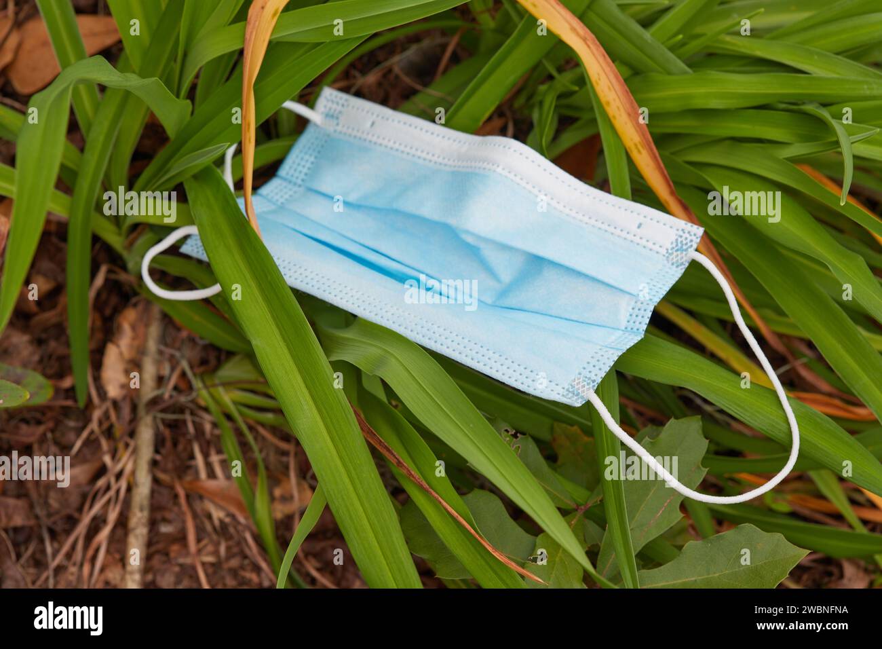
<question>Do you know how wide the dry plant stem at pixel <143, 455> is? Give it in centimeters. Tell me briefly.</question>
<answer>Somewhere near 0.8 cm.</answer>
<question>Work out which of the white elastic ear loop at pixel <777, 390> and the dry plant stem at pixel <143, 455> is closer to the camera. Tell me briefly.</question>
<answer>It's the white elastic ear loop.</answer>
